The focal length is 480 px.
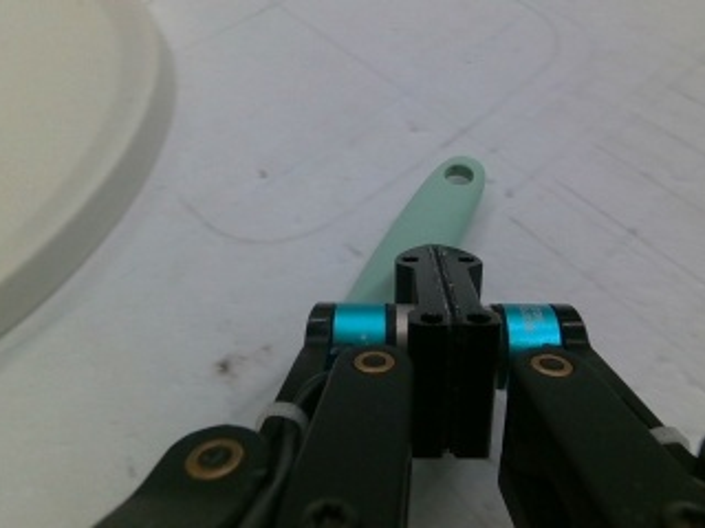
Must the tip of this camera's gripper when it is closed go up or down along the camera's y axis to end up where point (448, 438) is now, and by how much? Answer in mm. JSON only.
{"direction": "down", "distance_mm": 22}

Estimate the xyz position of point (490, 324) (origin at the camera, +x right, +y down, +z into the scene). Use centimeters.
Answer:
(2.1, 0.9, 7.1)

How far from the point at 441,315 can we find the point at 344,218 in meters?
0.059

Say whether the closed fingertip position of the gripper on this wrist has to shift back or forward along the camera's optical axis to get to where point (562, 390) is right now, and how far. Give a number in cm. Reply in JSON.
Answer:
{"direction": "back", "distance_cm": 5.1}

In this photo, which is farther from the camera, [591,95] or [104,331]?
[591,95]

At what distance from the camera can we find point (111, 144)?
13.5cm

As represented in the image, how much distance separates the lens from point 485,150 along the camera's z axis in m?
0.136

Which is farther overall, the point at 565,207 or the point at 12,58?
the point at 12,58

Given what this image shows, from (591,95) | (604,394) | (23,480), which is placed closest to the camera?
(604,394)

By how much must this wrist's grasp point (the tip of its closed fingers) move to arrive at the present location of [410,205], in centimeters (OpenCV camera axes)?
(-0.5, -2.0, 0.1)

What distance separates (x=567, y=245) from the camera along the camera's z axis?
0.116 meters

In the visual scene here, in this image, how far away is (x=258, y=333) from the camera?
0.360 feet

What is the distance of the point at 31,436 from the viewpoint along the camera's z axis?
101mm

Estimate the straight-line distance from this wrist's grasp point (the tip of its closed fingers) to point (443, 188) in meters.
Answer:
0.027

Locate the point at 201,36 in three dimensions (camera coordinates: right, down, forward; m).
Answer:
(-0.056, -0.085, 0.180)

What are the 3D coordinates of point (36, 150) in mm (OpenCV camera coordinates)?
(-86, -31, 135)

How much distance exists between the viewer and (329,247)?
0.122 metres

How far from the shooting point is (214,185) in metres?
0.137

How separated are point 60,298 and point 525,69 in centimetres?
15.2

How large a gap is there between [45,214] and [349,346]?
0.296 ft

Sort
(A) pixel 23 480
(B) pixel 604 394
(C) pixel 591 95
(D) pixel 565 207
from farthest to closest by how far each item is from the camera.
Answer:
(C) pixel 591 95, (D) pixel 565 207, (A) pixel 23 480, (B) pixel 604 394

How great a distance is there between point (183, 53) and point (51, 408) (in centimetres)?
12.7

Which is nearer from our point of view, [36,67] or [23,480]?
[23,480]

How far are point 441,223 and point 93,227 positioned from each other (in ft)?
0.293

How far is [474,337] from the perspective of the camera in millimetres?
71

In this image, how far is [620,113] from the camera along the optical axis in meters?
0.140
